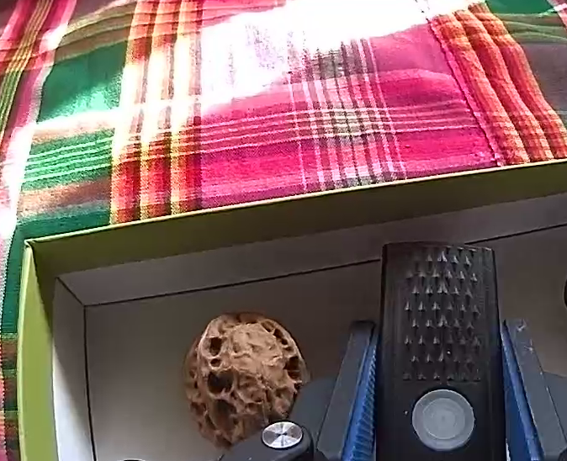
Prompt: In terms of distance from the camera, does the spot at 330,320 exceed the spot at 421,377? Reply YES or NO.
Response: YES

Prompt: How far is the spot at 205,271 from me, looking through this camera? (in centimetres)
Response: 13.1

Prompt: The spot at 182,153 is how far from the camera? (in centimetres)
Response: 16.7

